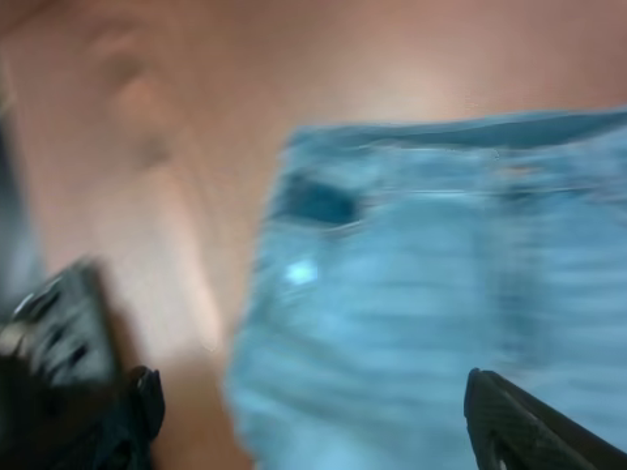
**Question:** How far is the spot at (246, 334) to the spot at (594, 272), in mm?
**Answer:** 280 millimetres

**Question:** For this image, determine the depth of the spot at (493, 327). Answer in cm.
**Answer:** 32.1 centimetres

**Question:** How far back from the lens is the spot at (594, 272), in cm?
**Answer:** 31.4 centimetres

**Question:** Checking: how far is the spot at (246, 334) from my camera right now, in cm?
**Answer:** 36.9 centimetres

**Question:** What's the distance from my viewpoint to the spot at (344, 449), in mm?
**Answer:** 323 millimetres

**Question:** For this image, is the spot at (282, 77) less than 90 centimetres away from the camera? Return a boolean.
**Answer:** true

